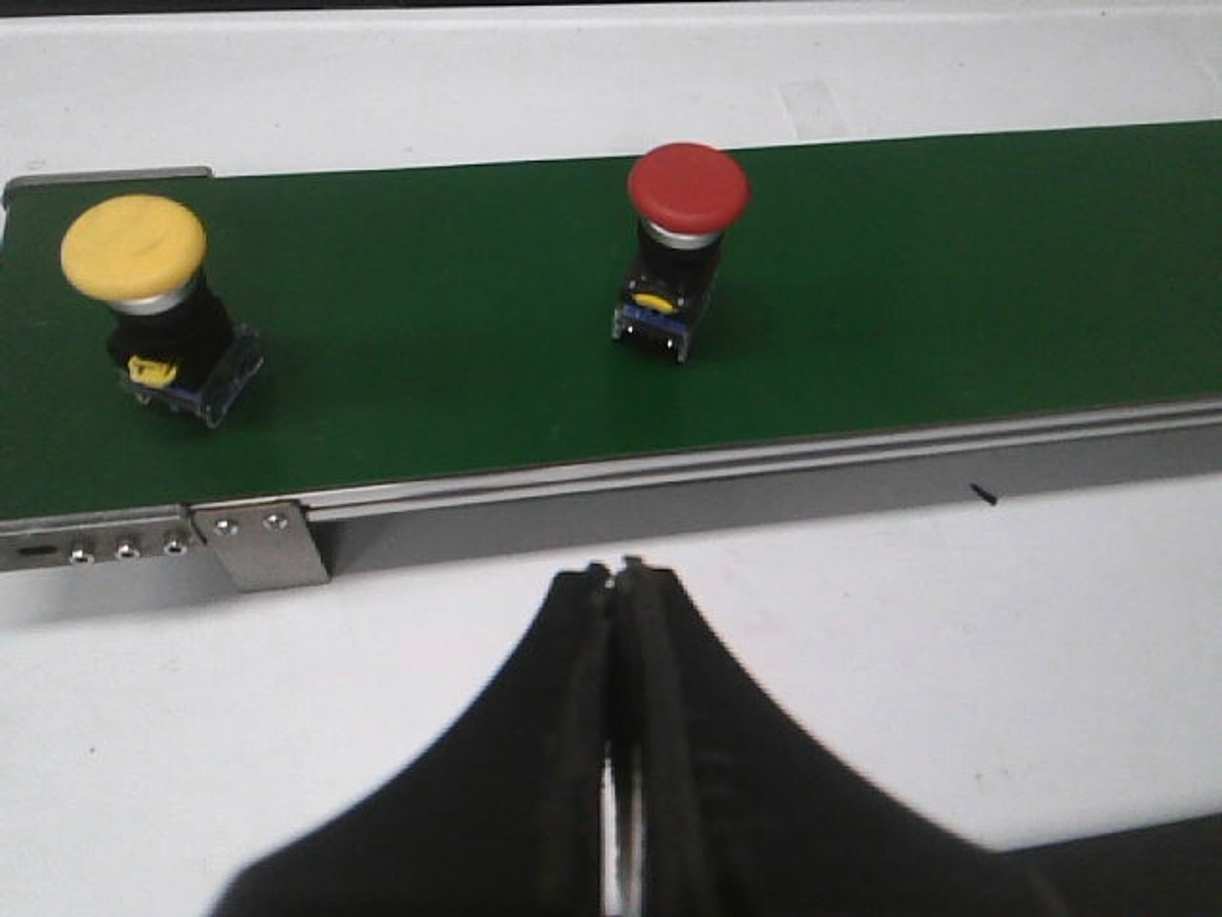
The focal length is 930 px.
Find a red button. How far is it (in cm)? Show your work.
Pixel: (690, 190)
Edge pixels: (629, 189), (749, 189)
Size in pixels = 749 - 629 = 120 px
Actual size ≈ 4.0 cm
Depth = focal length × actual size / size in pixels = 930 × 4.0 / 120 = 31.0 cm
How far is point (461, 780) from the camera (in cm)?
7.1
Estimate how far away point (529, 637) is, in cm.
10.0
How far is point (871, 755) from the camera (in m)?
0.349
